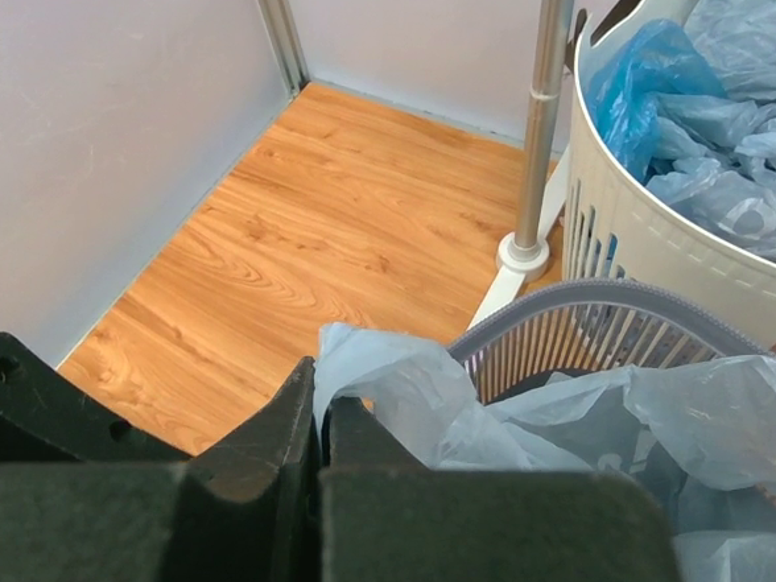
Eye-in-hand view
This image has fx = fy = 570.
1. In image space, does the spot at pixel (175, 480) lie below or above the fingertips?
Below.
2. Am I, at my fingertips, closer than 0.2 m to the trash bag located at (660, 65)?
No.
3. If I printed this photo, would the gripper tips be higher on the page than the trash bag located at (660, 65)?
No.
